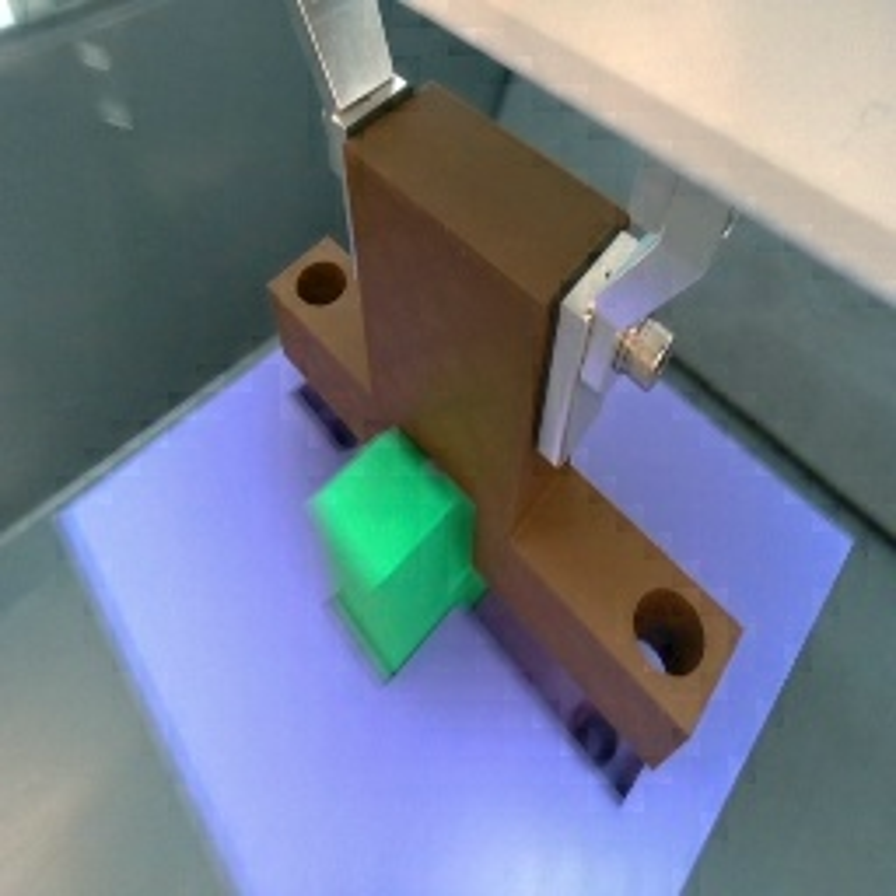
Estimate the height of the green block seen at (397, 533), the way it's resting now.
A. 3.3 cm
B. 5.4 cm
B

